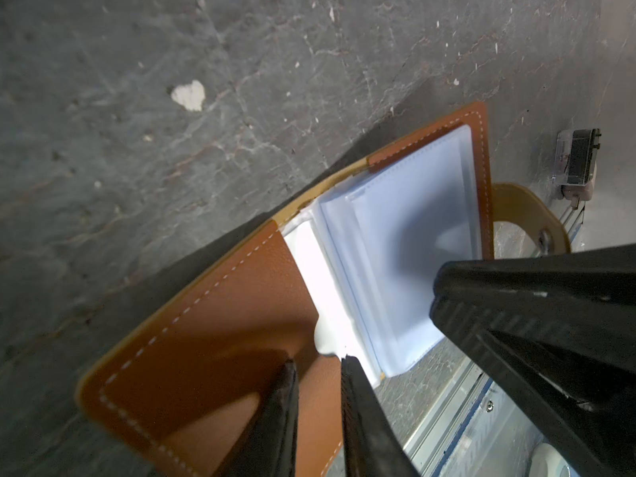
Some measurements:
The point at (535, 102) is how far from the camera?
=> Roughly 23.5 centimetres.
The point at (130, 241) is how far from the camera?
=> Roughly 6.6 centimetres.
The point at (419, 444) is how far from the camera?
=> Roughly 19.0 centimetres.
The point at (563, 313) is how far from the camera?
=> Roughly 7.5 centimetres.
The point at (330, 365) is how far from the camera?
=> Roughly 11.1 centimetres.
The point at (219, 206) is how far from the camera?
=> Roughly 7.7 centimetres.
